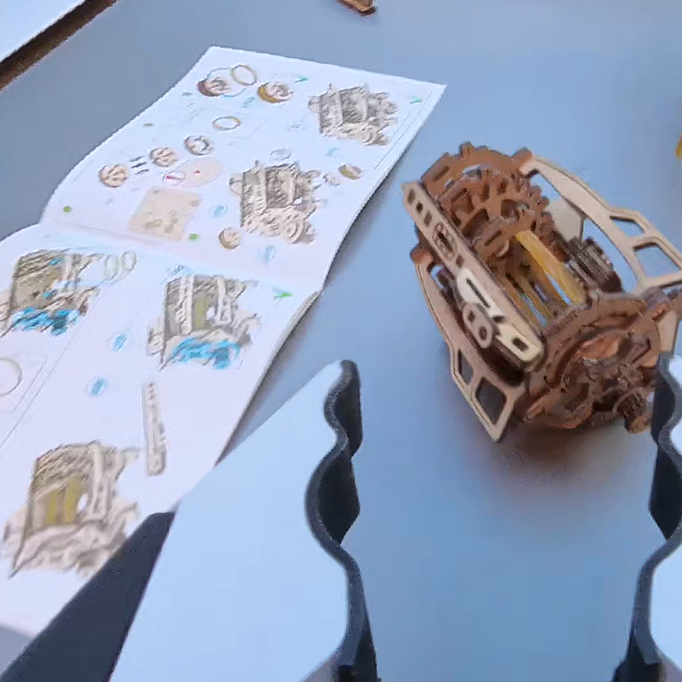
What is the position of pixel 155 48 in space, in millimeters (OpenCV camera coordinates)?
(-94, -163, 438)

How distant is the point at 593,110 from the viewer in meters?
0.33

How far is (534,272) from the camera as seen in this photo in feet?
0.65

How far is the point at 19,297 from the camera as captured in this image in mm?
314

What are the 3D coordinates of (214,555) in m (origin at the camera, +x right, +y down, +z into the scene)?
(-0.015, 0.028, 0.089)

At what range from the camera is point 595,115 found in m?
0.33

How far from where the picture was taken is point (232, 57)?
417 mm

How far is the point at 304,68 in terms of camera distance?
39.8cm

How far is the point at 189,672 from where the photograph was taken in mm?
73

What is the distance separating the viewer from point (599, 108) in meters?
0.33

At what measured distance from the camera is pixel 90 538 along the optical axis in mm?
241
